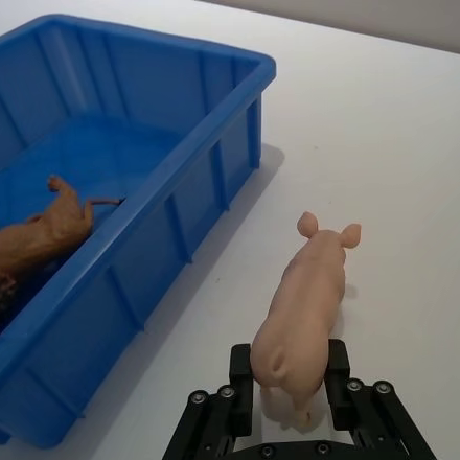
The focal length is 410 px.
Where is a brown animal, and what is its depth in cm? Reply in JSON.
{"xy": [291, 345], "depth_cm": 15.7}
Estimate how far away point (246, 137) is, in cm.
25.9
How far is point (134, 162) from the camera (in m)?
0.29
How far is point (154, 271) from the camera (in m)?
0.20
